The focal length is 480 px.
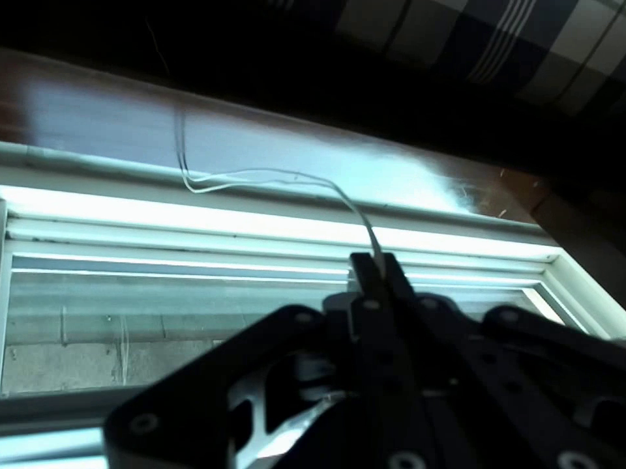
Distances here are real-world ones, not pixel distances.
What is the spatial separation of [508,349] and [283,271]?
416mm

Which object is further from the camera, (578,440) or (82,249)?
(82,249)

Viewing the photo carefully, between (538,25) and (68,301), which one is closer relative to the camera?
(68,301)

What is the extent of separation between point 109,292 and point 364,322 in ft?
1.262

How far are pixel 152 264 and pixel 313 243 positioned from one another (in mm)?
183

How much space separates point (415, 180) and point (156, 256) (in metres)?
0.261

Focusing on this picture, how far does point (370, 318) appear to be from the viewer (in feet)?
0.395

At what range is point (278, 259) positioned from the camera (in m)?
0.521

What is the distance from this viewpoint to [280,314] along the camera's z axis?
0.395 ft

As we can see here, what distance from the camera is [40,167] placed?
0.373 metres

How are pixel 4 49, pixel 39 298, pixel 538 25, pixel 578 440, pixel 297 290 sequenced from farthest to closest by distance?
pixel 538 25 > pixel 297 290 > pixel 39 298 > pixel 4 49 > pixel 578 440

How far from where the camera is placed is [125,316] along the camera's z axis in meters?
0.448

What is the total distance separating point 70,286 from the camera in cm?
41.8

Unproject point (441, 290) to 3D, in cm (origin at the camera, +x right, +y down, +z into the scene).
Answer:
(17.8, 7.9, 67.9)

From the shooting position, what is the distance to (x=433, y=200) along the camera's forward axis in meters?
0.511

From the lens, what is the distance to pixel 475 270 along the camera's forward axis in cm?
69.4

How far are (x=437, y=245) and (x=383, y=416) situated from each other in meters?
0.574

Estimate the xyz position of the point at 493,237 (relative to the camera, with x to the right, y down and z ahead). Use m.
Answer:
(0.243, 0.004, 0.664)

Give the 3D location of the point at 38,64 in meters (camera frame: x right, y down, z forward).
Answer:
(-0.166, -0.103, 0.279)

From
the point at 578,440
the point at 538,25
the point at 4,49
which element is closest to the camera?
the point at 578,440

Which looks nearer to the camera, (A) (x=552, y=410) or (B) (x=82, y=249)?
(A) (x=552, y=410)

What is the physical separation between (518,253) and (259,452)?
2.250 ft

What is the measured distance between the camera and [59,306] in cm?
41.5
